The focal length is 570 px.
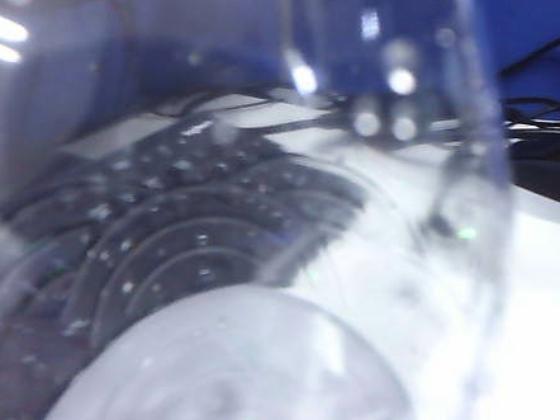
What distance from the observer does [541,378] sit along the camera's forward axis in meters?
0.245

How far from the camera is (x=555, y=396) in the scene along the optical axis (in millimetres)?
237

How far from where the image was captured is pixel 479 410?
0.232 metres

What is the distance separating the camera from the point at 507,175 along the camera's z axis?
38.4cm

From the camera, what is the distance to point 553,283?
29.6 centimetres

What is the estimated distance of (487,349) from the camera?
10.16 inches
